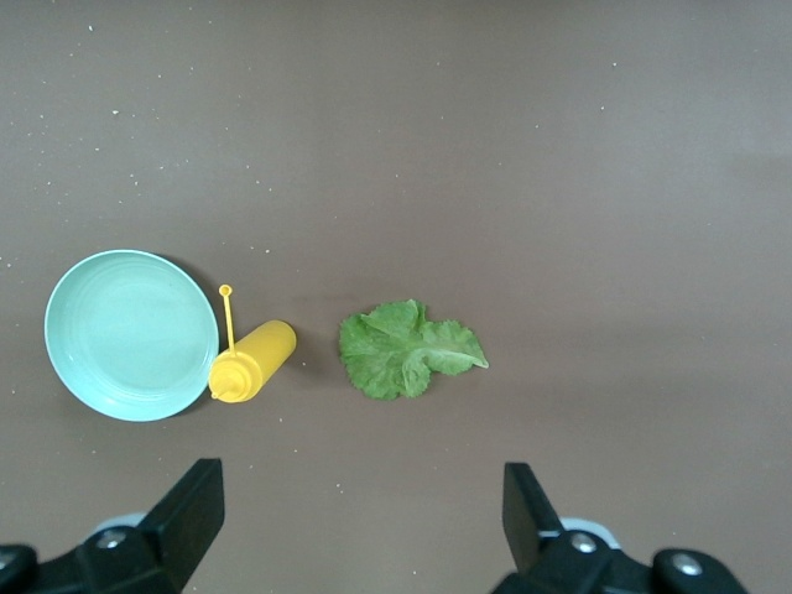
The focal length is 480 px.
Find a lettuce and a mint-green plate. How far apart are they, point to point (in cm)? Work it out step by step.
Lettuce: at (406, 352), depth ≈ 54.8 cm
Mint-green plate: at (129, 333), depth ≈ 55.5 cm
Difference across the image ≈ 32.4 cm
Depth difference = 55.5 − 54.8 = 0.7 cm
Total distance = √(difference across the image² + depth difference²) = √(32.4² + 0.7²) = 32.4 cm
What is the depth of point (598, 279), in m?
0.539
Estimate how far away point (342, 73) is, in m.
0.512
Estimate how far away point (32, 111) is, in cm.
52.4
